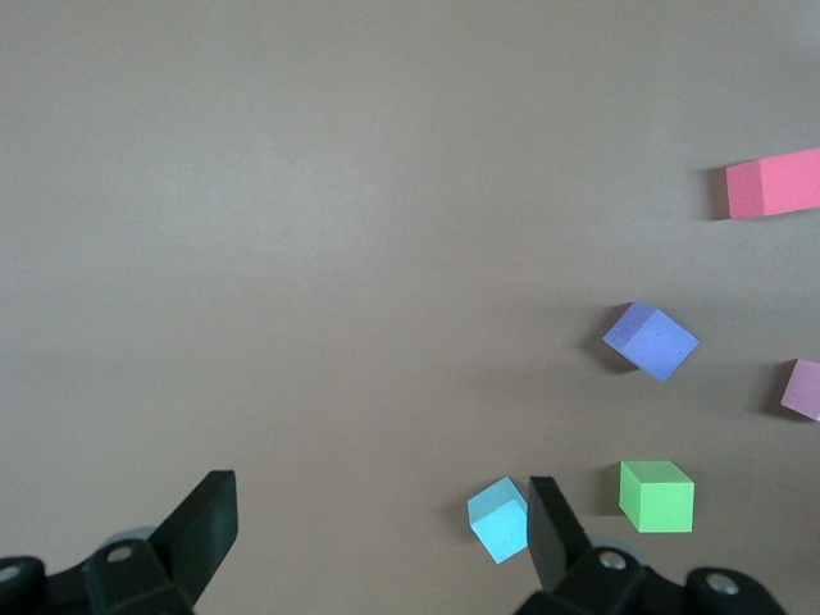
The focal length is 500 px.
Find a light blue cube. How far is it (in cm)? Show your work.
Position in the image: (499, 520)
Endpoints: (483, 490), (521, 550)
Size in pixels = √((521 - 483)² + (550 - 490)²) = 71 px
Real size ≈ 8.1 cm
Depth = focal length × real size / size in pixels = 500 × 8.1 / 71 = 57.0 cm
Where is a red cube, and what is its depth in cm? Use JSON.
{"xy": [774, 183], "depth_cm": 51.3}
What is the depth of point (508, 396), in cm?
61.2
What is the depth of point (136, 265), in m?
0.61
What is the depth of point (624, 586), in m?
0.10
